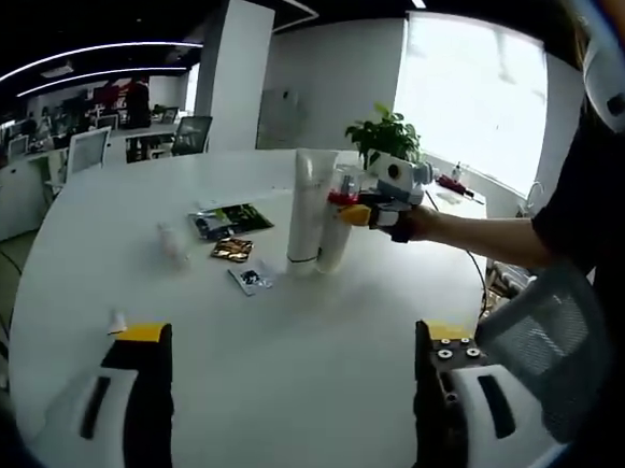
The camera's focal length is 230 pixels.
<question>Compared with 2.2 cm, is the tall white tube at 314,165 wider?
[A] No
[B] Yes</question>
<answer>[B] Yes</answer>
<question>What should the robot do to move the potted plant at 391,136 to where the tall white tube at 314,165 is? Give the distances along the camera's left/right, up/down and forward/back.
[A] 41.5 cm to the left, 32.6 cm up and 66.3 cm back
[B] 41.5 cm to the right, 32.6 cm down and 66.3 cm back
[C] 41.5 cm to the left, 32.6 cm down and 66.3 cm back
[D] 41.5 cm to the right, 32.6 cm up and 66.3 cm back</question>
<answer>[C] 41.5 cm to the left, 32.6 cm down and 66.3 cm back</answer>
